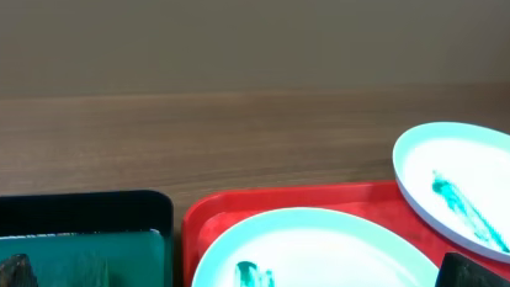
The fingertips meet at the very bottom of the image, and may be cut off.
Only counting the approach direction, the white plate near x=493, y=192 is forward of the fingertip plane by 25.9 centimetres.
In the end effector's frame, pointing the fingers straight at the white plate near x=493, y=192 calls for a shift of 25.3 centimetres right and 15.4 centimetres down.
